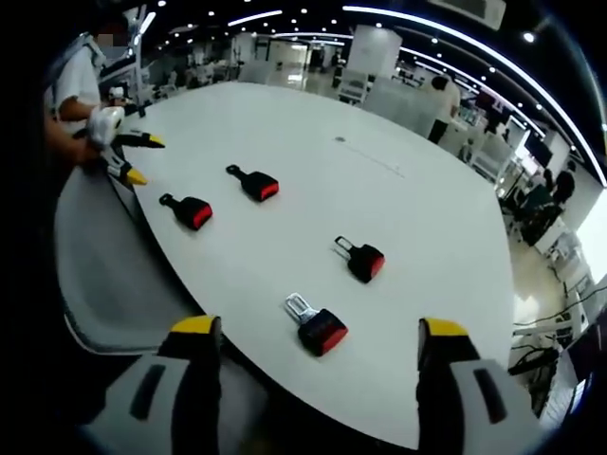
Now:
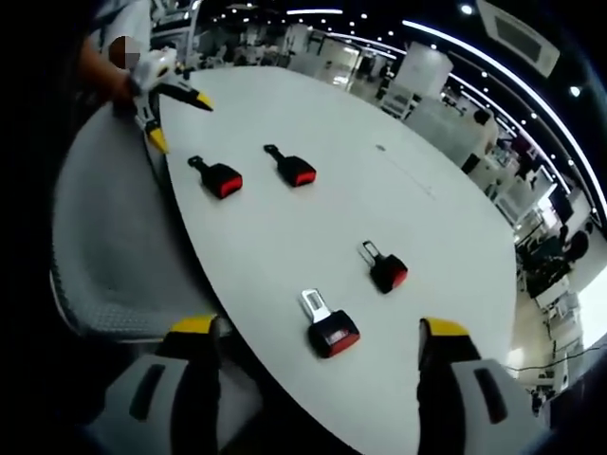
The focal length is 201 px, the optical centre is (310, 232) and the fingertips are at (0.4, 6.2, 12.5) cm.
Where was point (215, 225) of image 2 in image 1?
[196, 255]
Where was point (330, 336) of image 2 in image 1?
[320, 335]
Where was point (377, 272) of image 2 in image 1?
[354, 264]
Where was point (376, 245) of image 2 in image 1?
[348, 238]
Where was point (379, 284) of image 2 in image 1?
[359, 275]
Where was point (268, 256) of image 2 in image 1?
[249, 272]
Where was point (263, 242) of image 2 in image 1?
[241, 261]
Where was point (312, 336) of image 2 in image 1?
[303, 338]
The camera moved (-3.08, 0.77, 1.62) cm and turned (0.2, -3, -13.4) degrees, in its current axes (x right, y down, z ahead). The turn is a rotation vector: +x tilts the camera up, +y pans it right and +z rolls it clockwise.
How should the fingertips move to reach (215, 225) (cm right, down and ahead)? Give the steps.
Match in image 1: (196, 255)
Lens distortion: too large to triangulate
Estimated depth ≈ 27.6 cm
Right of the camera ≈ -14.1 cm
Down from the camera ≈ -1.0 cm
From the fingertips = (right, down, depth) − fingertips = (-14.1, -1.0, 27.6) − (0.4, 6.2, 12.5) = (-14.5, -7.2, 15.1) cm
Between the fingers? no
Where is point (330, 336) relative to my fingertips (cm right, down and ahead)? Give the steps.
Match in image 1: (320, 335)
Lens distortion: too large to triangulate
Estimated depth ≈ 20.0 cm
Right of the camera ≈ 2.3 cm
Down from the camera ≈ 11.6 cm
From the fingertips = (right, down, depth) − fingertips = (2.3, 11.6, 20.0) − (0.4, 6.2, 12.5) = (1.9, 5.4, 7.5) cm
Between the fingers? no
